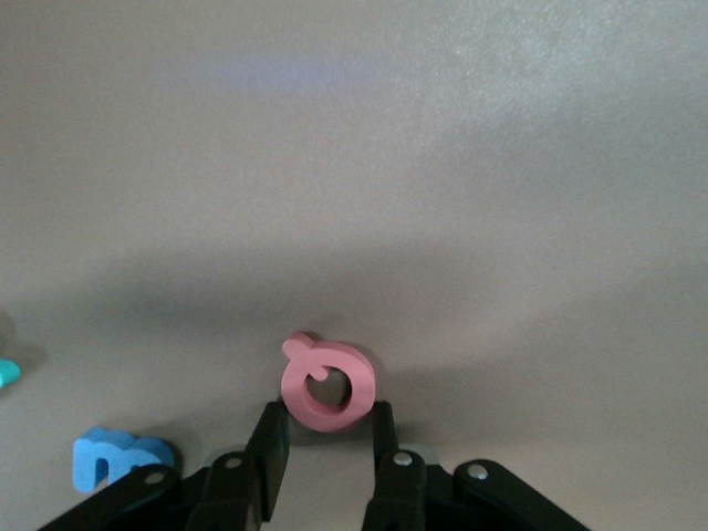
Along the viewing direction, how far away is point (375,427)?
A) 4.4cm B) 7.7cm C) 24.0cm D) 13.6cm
D) 13.6cm
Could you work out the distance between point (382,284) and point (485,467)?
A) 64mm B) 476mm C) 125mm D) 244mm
A) 64mm
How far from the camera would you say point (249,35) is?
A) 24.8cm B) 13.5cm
B) 13.5cm
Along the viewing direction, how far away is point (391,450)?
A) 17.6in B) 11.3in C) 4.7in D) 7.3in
C) 4.7in
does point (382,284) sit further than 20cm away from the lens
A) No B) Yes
A) No
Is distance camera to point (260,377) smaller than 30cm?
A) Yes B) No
A) Yes
